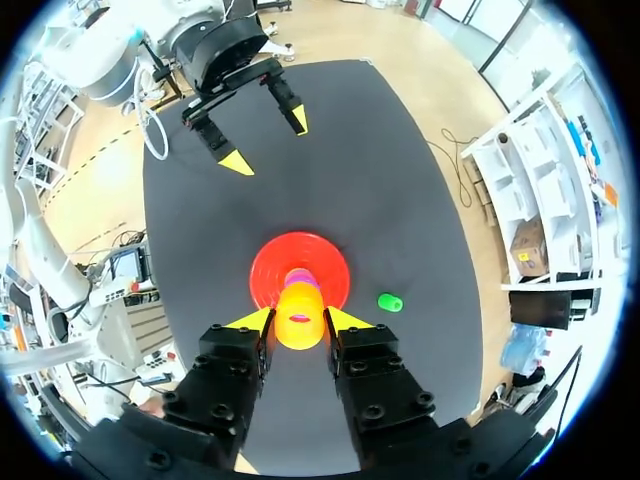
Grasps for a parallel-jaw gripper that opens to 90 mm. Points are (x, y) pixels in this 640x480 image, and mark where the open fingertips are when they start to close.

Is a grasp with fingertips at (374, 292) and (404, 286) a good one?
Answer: No

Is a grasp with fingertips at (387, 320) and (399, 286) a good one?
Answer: Yes

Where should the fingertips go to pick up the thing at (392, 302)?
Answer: [[372, 303], [405, 301]]

